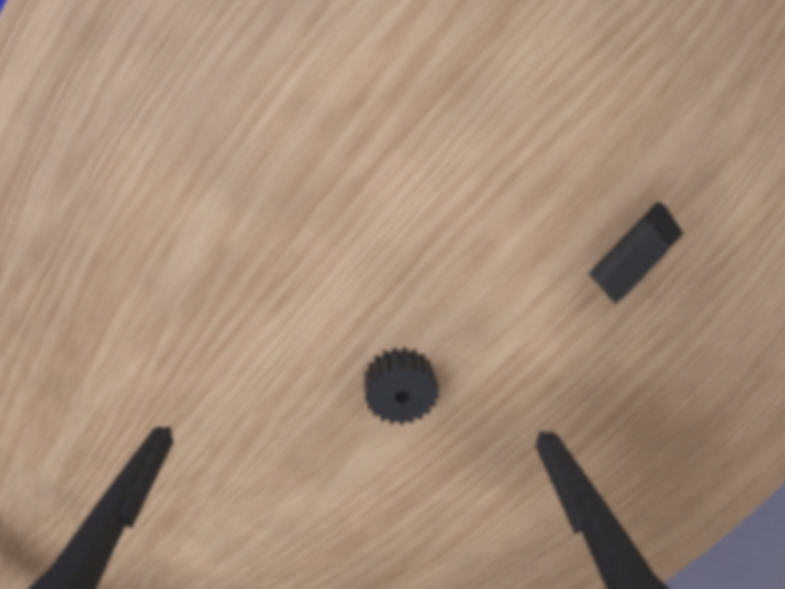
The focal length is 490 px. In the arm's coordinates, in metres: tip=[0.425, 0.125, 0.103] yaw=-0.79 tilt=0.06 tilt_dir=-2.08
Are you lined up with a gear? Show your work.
Gear: pixel (401, 376)
Where the gripper would land: (352, 305)
Gap right in the image ≈ 0.021 m
Gap up in the image ≈ -0.027 m
Image right, in the arm's axes = (cos(yaw), sin(yaw)) = (cos(-0.79), sin(-0.79)) = (0.704, -0.710)
Image up, in the arm's axes = (-sin(yaw), cos(yaw)) = (0.710, 0.704)
Move = gap right · image right + gap up · image up = 0.021 · (0.704, -0.710) + (-0.027) · (0.710, 0.704) = (-0.004, -0.034) m
New position = tip + move = (0.425, 0.125) + (-0.004, -0.034) = (0.421, 0.091) m
Distance to move = √((-0.004)² + (-0.034)²) = 0.034 m
Lined up (within 0.02 m)? 0.034 ≥ 0.02, so no
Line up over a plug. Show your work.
Plug: pixel (636, 253)
Where the gripper would land: (352, 305)
Gap right in the image ≈ 0.126 m
Gap up in the image ≈ 0.031 m
Image right, in the arm's axes = (cos(yaw), sin(yaw)) = (cos(-0.79), sin(-0.79)) = (0.704, -0.710)
Image up, in the arm's axes = (-sin(yaw), cos(yaw)) = (0.710, 0.704)
Move = gap right · image right + gap up · image up = 0.126 · (0.704, -0.710) + 0.031 · (0.710, 0.704) = (0.111, -0.068) m
New position = tip + move = (0.425, 0.125) + (0.111, -0.068) = (0.536, 0.057) m
Distance to move = √(0.111² + (-0.068)²) = 0.130 m
Lined up before moving (within 0.02 m)? 0.130 ≥ 0.02, so no
